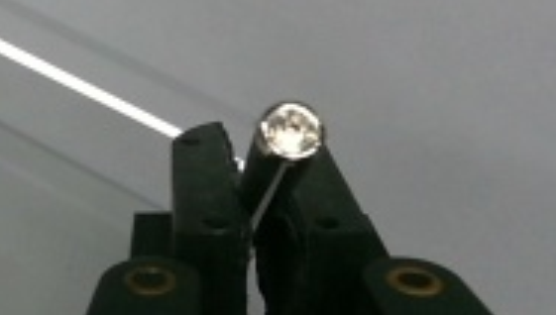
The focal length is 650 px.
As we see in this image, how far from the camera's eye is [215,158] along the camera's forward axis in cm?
9.5

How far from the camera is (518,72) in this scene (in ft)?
0.602

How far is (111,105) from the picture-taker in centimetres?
15.8

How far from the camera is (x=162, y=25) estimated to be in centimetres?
16.9

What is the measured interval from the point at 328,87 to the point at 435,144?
0.030 m

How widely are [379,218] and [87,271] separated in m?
0.070

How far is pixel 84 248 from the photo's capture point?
14.4 cm

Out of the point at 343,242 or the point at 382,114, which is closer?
the point at 343,242

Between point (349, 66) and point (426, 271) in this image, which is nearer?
point (426, 271)

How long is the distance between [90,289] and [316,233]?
82 millimetres

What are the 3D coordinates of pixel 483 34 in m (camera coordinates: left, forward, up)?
(-0.056, 0.187, 0.034)

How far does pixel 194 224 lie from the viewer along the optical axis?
78mm

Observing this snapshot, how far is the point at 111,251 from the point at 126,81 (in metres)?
0.044

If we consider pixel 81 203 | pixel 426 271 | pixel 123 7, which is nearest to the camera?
pixel 426 271

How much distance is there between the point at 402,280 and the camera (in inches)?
3.00

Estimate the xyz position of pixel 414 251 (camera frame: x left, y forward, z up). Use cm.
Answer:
(-3.1, 15.9, -2.2)

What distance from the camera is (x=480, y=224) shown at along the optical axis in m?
0.165

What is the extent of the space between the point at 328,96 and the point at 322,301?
9.8 centimetres

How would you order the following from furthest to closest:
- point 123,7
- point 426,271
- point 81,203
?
point 123,7, point 81,203, point 426,271

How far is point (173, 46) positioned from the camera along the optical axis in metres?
0.168

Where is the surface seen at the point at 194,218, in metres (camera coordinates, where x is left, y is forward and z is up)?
(0.010, 0.080, -0.008)
